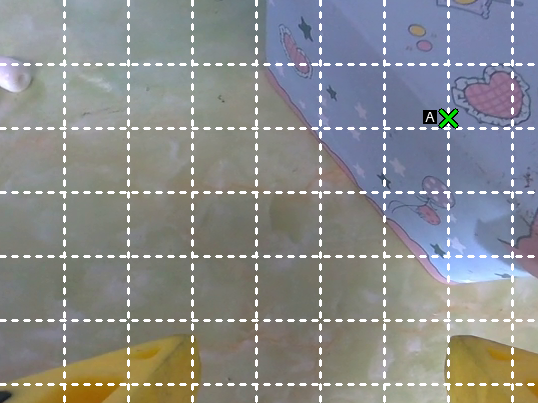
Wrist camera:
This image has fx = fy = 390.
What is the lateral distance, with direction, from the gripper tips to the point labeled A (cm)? right: 2.8
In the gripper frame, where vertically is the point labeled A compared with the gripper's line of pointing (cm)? up: 4.7
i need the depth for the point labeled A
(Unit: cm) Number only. 8.7
